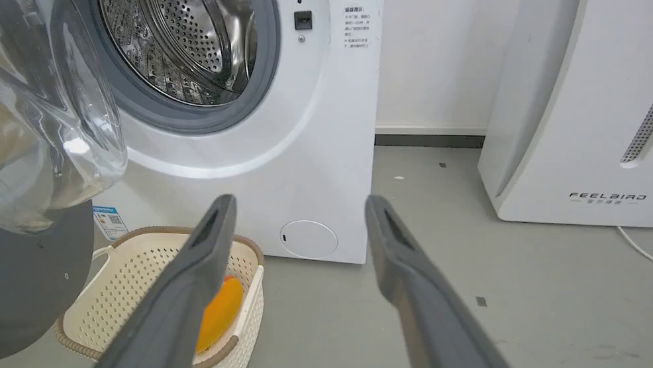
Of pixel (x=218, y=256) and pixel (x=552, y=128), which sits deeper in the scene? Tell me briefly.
Farther: pixel (x=552, y=128)

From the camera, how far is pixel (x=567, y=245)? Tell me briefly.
73.3 cm, roughly.

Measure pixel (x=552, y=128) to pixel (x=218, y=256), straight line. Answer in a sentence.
It comes to 69.2 cm.

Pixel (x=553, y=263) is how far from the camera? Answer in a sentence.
Its depth is about 69.8 cm.

